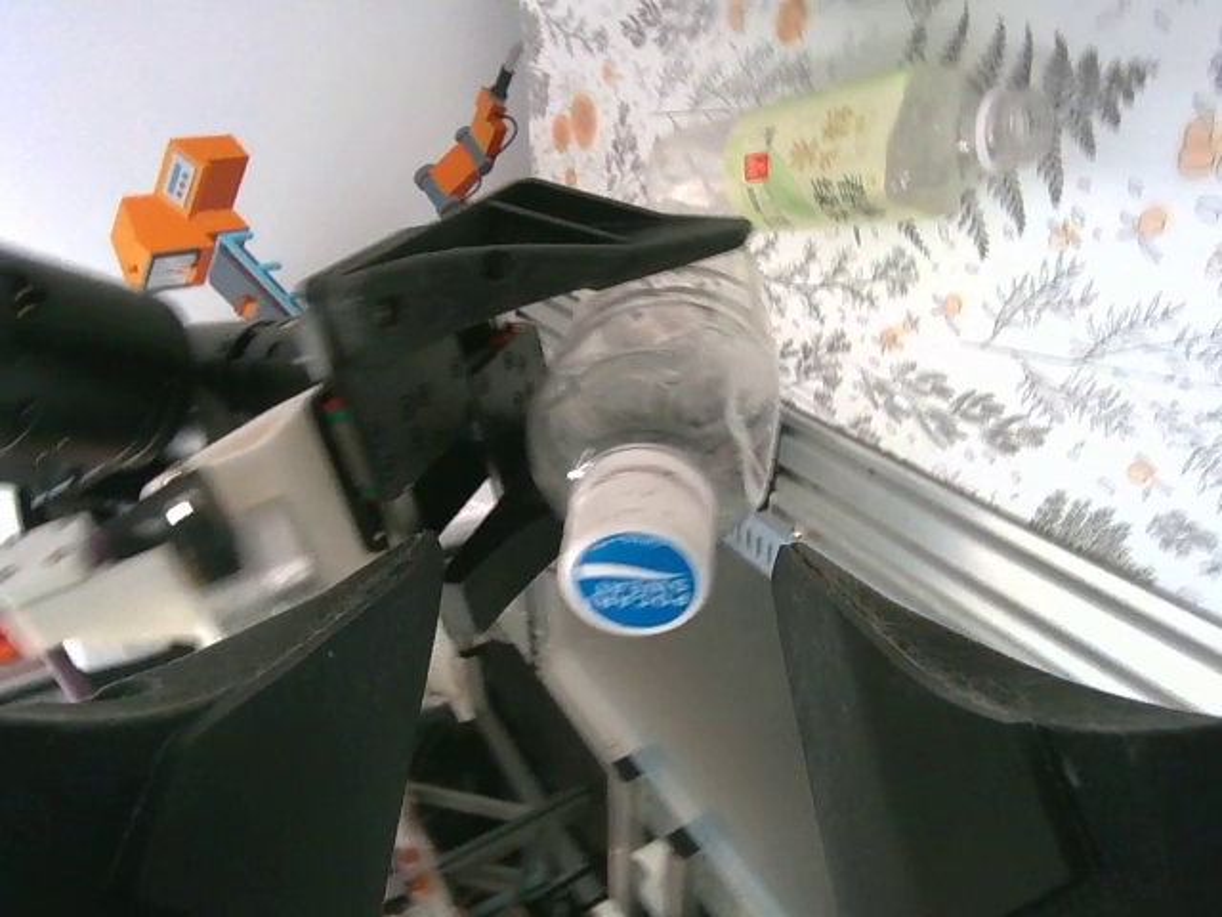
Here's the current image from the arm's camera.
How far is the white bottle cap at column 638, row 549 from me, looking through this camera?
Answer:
Approximately 14.0 centimetres.
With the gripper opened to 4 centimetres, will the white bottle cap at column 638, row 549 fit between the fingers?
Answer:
Yes.
